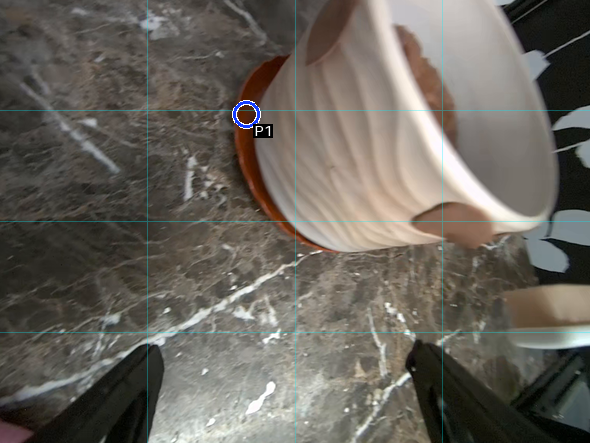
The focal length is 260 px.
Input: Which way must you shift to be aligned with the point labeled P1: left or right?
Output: Hmm, left.
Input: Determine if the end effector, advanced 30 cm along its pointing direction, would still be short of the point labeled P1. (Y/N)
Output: N
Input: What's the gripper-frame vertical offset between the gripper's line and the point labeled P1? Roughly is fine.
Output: Estimate: 5 cm up.
